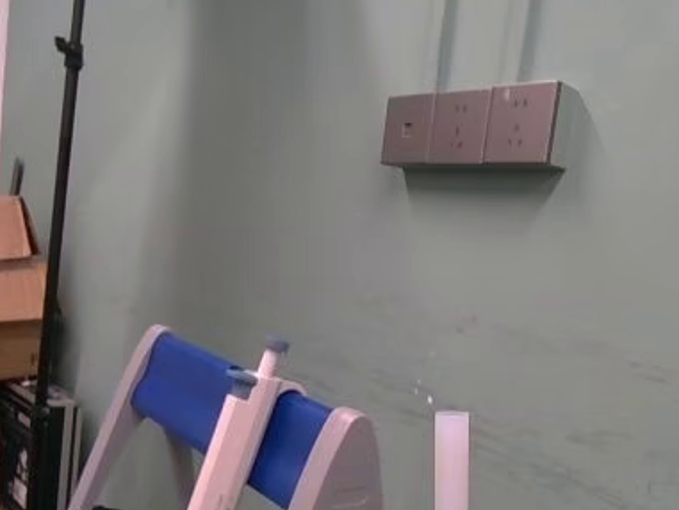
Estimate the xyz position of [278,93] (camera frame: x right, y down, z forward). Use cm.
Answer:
(-9.6, -26.0, 119.0)

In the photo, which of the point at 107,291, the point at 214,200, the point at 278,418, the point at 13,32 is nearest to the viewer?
the point at 278,418

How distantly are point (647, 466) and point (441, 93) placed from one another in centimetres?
48.4

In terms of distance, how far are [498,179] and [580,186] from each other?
11.2 cm

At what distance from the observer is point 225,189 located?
1.296 meters

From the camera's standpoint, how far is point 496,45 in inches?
33.27

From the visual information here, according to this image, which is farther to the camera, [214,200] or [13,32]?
[13,32]

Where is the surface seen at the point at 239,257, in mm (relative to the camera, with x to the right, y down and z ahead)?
(-170, 7, 1238)

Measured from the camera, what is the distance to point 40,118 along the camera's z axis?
2.208 m

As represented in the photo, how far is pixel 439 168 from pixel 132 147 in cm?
94.3

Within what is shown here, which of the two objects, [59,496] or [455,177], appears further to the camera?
[59,496]

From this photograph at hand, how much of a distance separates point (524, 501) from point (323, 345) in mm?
402

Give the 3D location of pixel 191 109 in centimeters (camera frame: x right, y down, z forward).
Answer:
(-28.3, -27.8, 142.6)

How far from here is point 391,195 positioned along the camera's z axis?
958mm

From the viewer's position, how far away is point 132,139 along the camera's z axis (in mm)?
1624

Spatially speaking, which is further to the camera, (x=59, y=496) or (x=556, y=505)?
(x=59, y=496)

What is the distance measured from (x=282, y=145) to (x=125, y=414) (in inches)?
25.24

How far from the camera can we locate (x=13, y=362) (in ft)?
5.903

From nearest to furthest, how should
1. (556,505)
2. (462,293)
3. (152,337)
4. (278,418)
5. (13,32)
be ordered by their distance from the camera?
(278,418) → (152,337) → (556,505) → (462,293) → (13,32)

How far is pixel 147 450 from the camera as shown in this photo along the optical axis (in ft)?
4.944

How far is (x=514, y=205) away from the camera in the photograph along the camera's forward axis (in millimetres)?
798

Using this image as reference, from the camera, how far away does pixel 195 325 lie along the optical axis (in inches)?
52.91

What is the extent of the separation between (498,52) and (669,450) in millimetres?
491
